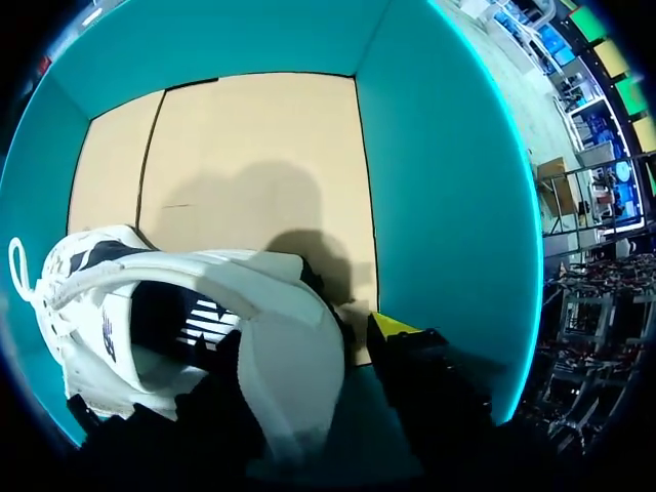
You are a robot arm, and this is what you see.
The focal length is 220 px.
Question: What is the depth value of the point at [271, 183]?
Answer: Looks like 0.163 metres.

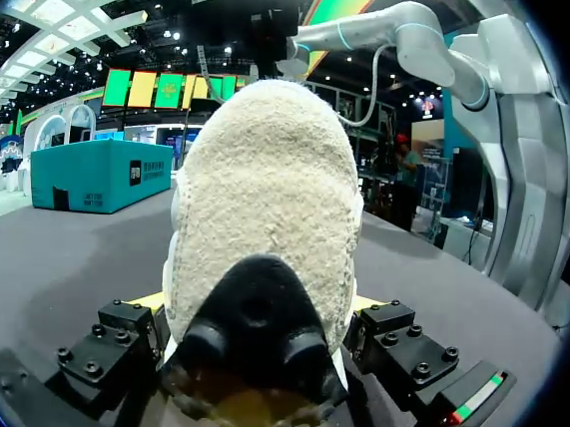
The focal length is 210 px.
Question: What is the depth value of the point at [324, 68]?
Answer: Looks like 4.853 metres.

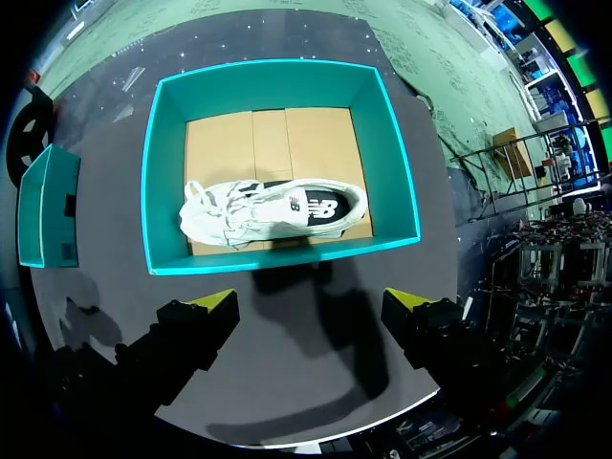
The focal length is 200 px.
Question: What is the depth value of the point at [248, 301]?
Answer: Looks like 0.340 metres.

